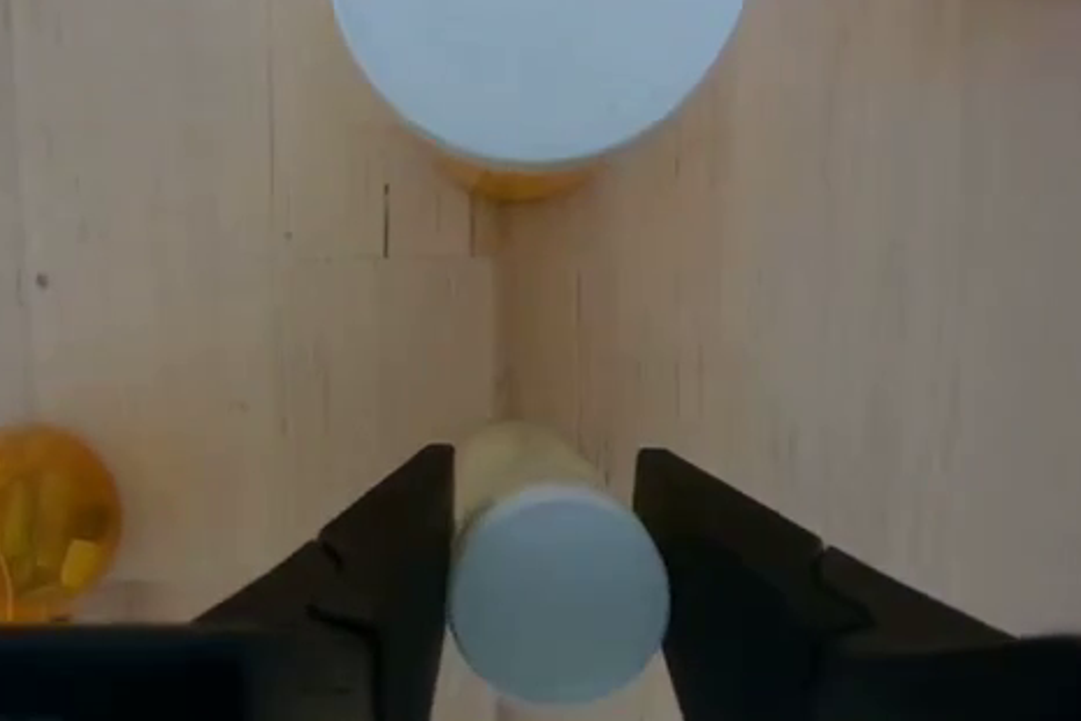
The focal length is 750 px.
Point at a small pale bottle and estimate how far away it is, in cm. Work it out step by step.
Position in the image: (557, 592)
Edge pixels: (451, 564), (662, 564)
Apparent size = 662 - 451 = 211 px
True size ~ 2.4 cm
Distance = focal length * true size / apparent size = 750 * 2.4 / 211 = 8.5 cm
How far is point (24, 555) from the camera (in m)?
0.129
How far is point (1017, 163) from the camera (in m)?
0.150
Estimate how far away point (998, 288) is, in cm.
15.4
